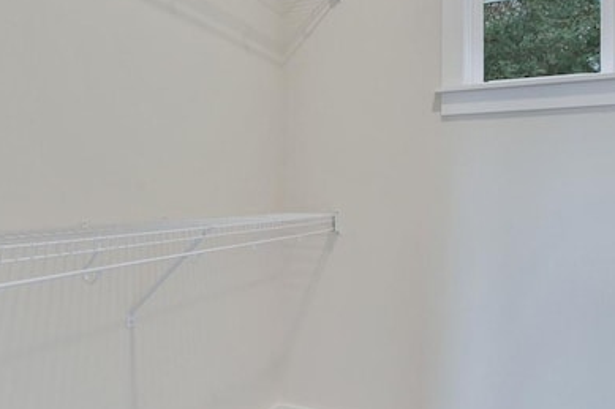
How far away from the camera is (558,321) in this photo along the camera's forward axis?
1.54 meters

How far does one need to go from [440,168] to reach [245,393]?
1.12 meters

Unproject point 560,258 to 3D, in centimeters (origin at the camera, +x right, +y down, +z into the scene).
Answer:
(86, 18, 153)

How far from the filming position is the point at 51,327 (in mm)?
1186

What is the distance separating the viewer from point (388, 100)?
5.91 ft

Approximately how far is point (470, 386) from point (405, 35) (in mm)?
1324

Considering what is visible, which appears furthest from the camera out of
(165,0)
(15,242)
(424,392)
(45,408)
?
(424,392)

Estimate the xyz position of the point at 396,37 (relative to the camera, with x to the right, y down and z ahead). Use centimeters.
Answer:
(35, -65, 178)

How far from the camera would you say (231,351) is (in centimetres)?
178

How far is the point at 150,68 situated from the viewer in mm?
1405

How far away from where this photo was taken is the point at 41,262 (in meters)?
1.15

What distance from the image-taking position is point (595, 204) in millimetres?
1466

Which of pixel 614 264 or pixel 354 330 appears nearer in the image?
pixel 614 264

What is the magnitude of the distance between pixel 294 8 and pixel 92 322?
55.8 inches

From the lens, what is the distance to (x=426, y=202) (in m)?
1.74

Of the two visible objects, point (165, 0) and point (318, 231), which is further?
point (318, 231)

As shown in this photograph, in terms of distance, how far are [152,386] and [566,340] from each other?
4.32ft

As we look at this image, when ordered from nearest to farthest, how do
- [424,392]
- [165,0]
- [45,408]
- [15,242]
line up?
[15,242], [45,408], [165,0], [424,392]

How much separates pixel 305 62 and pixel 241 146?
1.58ft

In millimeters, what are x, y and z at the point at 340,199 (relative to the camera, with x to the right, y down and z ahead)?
(143, -21, 1914)

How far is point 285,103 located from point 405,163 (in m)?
0.59

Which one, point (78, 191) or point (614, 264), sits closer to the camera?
point (78, 191)

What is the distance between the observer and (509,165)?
159 cm
